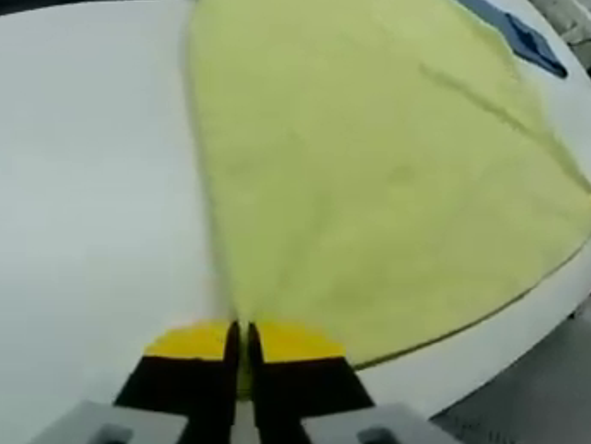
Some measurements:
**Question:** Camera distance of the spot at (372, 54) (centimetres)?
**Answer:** I'd estimate 22.4 cm.

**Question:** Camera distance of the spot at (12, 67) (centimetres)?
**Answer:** I'd estimate 13.9 cm.

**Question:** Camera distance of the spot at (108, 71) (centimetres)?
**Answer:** I'd estimate 15.8 cm.

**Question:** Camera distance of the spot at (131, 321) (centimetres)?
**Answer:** I'd estimate 12.0 cm.

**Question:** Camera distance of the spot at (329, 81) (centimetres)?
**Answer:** I'd estimate 19.6 cm.

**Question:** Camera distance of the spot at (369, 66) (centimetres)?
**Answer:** I'd estimate 21.6 cm.

